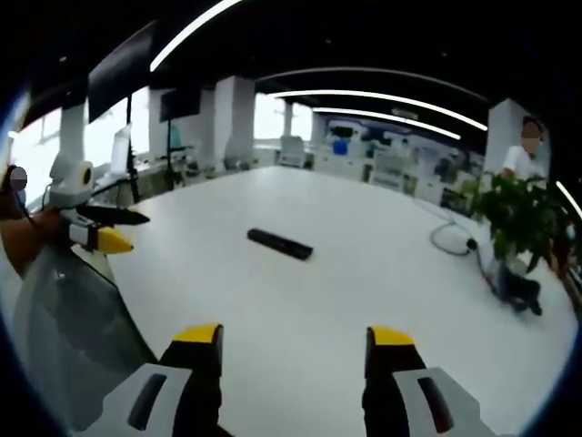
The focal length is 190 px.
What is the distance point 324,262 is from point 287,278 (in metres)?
0.09

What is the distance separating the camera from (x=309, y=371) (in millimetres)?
184

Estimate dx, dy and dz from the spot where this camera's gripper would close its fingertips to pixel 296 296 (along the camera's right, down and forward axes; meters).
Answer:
(-0.003, 0.047, 0.168)

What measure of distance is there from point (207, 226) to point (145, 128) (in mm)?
3234

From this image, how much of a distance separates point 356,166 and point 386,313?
100.97 inches

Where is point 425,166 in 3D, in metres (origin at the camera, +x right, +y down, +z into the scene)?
(2.170, -1.077, 2.449)

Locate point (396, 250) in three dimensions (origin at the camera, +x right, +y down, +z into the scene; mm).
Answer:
(266, 47, 439)

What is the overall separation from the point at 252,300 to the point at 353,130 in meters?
4.40

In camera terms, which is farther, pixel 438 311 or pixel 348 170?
pixel 348 170

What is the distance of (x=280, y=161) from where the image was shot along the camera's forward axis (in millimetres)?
2939

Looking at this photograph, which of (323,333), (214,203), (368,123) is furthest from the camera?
(368,123)

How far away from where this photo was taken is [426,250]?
1.471 ft

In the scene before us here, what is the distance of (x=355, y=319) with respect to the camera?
26.0cm

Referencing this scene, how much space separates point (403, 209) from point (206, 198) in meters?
0.81

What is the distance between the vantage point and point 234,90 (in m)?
2.58

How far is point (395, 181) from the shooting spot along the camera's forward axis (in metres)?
2.35

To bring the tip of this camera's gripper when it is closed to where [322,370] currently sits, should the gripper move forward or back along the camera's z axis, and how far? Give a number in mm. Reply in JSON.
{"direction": "forward", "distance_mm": 58}

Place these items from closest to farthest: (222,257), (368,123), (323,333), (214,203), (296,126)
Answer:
(323,333)
(222,257)
(214,203)
(368,123)
(296,126)

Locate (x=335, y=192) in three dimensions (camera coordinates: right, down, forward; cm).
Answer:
(19.7, -18.1, 84.9)

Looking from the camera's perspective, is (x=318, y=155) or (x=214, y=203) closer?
(x=214, y=203)

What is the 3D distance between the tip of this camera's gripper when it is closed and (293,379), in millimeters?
123

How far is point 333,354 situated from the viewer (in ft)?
0.68

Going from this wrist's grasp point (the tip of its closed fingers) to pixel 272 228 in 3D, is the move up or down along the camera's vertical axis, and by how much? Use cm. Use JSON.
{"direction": "up", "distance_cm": 6.6}

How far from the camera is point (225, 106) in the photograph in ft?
9.04

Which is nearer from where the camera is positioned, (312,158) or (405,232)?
(405,232)

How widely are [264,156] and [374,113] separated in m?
2.80

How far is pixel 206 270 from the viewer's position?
0.32 m
